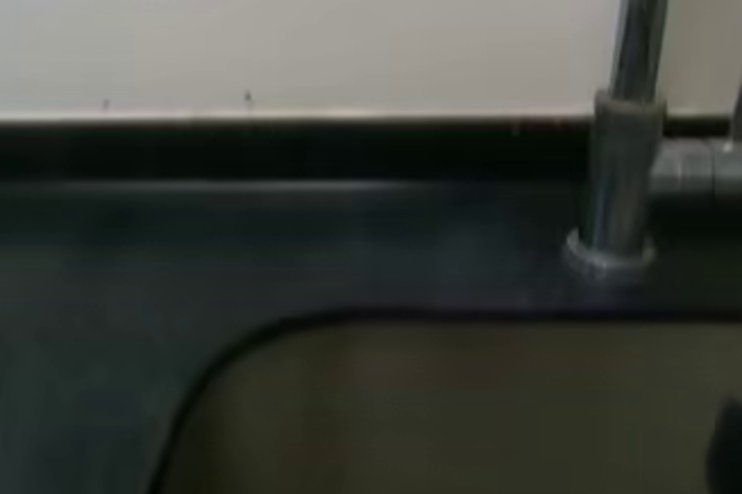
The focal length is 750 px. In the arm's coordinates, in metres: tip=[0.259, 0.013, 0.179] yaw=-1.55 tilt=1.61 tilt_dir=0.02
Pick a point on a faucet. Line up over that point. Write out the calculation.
Faucet: pixel (641, 164)
Spot straight below the gripper: below the picture
Error right in the picture ≈ 0.145 m
Error up in the picture ≈ 0.291 m
Picture right, in the arm's axes = (cos(yaw), sin(yaw)) = (cos(-1.55), sin(-1.55)) = (0.021, -1.000)
Picture up, in the arm's axes = (-sin(yaw), cos(yaw)) = (1.000, 0.021)
Move = error right * picture right + error up * picture up = 0.145 * (0.021, -1.000) + 0.291 * (1.000, 0.021) = (0.294, -0.139) m
New position = tip + move = (0.259, 0.013) + (0.294, -0.139) = (0.553, -0.126) m
Length of the move = sqrt(0.294^2 + (-0.139)^2) = 0.325 m
Lined up already (within 0.02 m)? 0.325 >= 0.02, so no
